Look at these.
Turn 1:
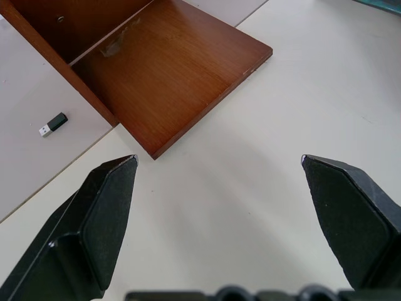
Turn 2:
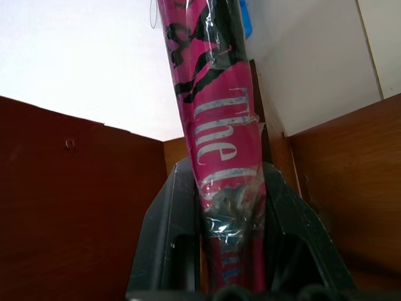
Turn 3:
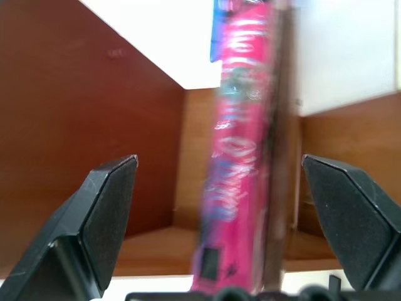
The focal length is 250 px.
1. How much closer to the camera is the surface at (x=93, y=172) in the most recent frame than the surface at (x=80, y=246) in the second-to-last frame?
0.100 meters
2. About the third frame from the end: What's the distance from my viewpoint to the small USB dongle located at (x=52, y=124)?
0.288 meters
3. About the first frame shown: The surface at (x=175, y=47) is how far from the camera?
0.288 meters
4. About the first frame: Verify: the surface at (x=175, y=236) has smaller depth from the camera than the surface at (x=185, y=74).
Yes
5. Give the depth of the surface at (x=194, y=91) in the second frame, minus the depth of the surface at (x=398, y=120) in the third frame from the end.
-0.135 meters
